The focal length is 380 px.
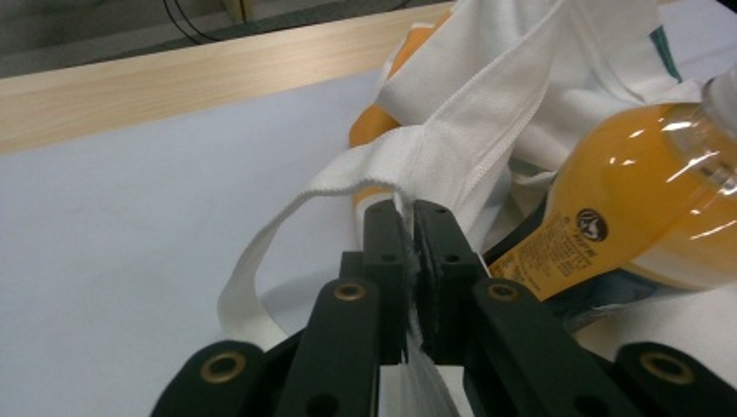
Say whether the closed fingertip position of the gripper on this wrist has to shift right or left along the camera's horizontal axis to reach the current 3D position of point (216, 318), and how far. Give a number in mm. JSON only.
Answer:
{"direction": "left", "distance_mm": 88}

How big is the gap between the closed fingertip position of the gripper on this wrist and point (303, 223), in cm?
12.4

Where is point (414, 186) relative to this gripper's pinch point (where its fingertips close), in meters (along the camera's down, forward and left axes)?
(-0.014, 0.006, -0.005)

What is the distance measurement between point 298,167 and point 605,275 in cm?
18.5

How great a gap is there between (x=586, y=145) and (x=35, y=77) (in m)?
0.37

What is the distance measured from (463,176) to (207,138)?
0.18m

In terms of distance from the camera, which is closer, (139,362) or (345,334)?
(345,334)

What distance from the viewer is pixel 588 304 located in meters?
0.14

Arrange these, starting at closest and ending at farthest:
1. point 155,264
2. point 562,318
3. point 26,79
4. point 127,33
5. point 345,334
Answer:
point 345,334, point 562,318, point 155,264, point 26,79, point 127,33

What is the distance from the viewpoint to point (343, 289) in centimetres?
7.1

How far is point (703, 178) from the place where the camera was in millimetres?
95

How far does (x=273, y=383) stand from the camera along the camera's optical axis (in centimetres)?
6.1

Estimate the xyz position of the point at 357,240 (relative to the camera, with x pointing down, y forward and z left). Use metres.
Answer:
(0.019, 0.225, 0.007)

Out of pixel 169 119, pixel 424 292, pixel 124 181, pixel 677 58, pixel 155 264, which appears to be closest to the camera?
pixel 424 292

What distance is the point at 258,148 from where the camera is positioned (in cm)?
25.3

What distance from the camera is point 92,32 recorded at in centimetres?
125.3

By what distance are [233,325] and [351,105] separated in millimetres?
178

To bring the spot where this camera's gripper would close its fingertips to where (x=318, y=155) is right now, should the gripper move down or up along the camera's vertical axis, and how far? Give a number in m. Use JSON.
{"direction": "up", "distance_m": 0.044}

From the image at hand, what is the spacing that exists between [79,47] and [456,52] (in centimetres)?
147.7

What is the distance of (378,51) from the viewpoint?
1.185 feet

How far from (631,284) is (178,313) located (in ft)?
0.65

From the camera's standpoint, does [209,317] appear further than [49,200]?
No

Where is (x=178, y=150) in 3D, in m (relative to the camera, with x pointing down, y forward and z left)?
(-0.038, 0.244, 0.124)

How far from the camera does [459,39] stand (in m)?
0.20

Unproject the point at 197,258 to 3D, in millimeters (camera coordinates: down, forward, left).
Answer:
(27, 208, 95)

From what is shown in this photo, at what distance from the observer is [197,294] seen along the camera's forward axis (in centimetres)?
19.8

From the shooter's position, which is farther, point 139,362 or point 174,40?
point 174,40
